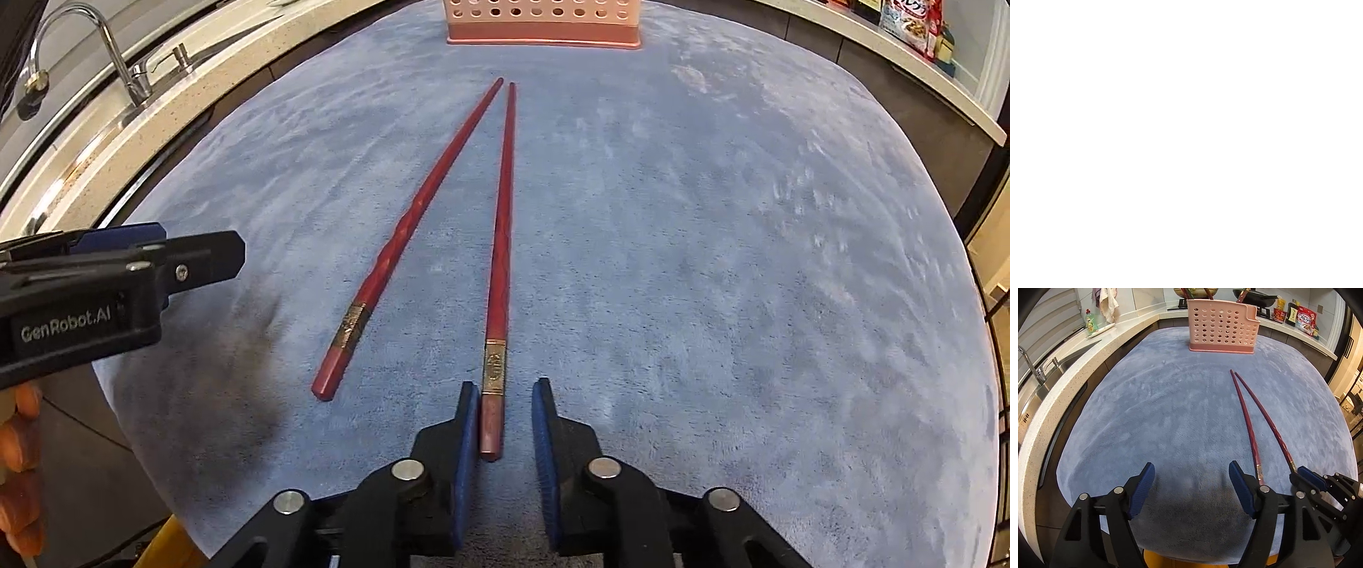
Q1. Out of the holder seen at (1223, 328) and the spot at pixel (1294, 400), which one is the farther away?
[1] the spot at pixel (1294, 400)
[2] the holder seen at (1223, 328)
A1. 2

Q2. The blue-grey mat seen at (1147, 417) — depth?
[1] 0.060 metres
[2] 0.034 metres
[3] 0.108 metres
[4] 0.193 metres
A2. 4

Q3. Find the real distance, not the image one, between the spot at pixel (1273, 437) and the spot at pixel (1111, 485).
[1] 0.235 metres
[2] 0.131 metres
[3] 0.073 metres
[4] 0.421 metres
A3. 1

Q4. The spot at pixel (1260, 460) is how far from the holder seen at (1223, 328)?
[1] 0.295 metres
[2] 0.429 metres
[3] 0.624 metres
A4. 1

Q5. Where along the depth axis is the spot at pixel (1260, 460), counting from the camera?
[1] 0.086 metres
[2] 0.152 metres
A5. 2

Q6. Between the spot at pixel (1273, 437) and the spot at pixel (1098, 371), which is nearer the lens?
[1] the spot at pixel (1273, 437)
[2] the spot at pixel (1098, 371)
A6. 1

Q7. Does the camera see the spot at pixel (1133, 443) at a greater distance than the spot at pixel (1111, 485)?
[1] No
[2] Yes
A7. 2

